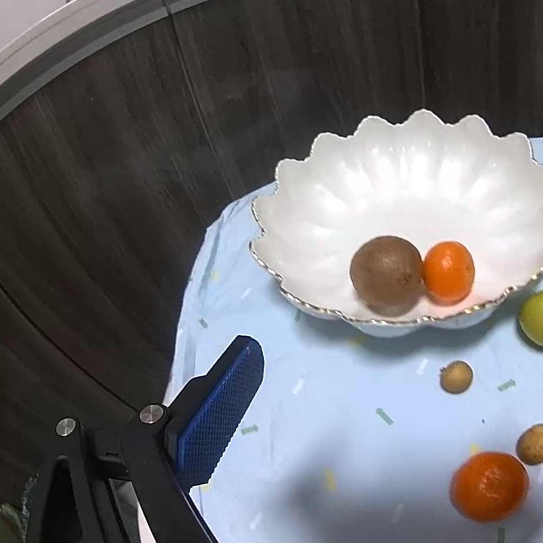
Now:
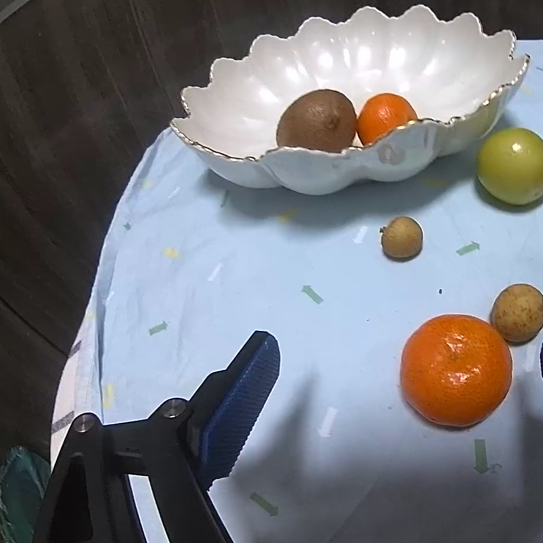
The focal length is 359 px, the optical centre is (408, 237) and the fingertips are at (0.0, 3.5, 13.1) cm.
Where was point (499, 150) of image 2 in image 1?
[539, 308]
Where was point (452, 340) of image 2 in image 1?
[491, 472]
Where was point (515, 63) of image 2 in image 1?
out of view
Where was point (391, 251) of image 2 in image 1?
[447, 387]
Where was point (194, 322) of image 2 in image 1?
[284, 429]
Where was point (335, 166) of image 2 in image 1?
[411, 330]
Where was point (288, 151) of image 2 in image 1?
[375, 324]
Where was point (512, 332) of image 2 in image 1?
[531, 460]
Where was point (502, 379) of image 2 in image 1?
[521, 493]
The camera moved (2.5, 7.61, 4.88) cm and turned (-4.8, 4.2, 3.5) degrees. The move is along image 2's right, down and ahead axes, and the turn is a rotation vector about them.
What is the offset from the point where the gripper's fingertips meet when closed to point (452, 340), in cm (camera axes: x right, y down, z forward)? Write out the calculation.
Same point in image 1: (491, 472)
Lens distortion: too large to triangulate
Depth by eye ≈ 12.8 cm
Right of the camera = (x − centre x) × depth / focal length = (452 − 408) × 12.8 / 359 = 1.6 cm
Down from the camera = (y − centre y) × depth / focal length = (340 − 237) × 12.8 / 359 = 3.7 cm
Offset = (right, down, depth) − fingertips = (1.6, 3.7, 12.8) − (0.0, 3.5, 13.1) = (1.6, 0.2, -0.3) cm
If I closed now, would that point be between the fingertips? yes
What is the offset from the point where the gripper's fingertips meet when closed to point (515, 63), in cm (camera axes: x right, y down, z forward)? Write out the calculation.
Same point in image 1: out of view, so can't triangulate
Depth by eye ≈ 23.4 cm
Right of the camera ≈ 7.9 cm
Down from the camera ≈ -12.9 cm
Offset = (right, down, depth) − fingertips = (7.9, -12.9, 23.4) − (0.0, 3.5, 13.1) = (7.9, -16.4, 10.3) cm
If I closed now, would that point be between the fingertips? no
